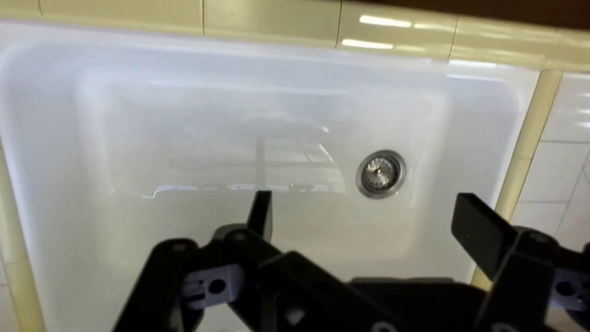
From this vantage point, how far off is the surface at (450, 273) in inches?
26.9
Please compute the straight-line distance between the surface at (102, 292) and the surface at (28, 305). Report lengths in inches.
5.3
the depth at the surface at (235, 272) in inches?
4.5
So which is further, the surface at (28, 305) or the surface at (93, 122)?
surface at (93, 122)
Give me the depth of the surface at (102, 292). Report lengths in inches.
23.4
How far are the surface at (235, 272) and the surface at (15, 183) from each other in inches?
17.9
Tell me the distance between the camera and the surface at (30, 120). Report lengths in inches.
17.7
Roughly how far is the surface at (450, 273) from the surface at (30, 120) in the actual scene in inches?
29.7
